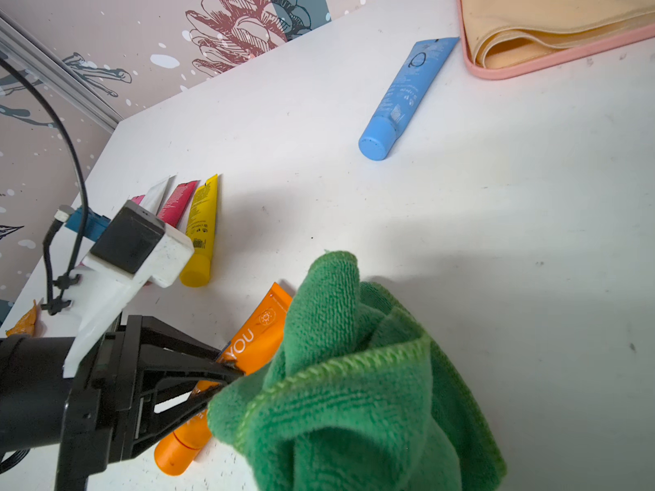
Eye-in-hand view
The bunched green cloth at pixel (344, 383) — depth? Report lengths in meters. Answer in a sentence.

The depth of the bunched green cloth at pixel (344, 383) is 0.060 m.

Which of these two is further from the camera: the surface at (160, 274), the surface at (54, 182)? Answer in a sentence.

Looking at the surface at (160, 274) and the surface at (54, 182), the one further back is the surface at (54, 182).

Depth to the surface at (310, 197), please. Report lengths in meters. Answer in a sentence.

The surface at (310, 197) appears at a camera distance of 0.246 m.

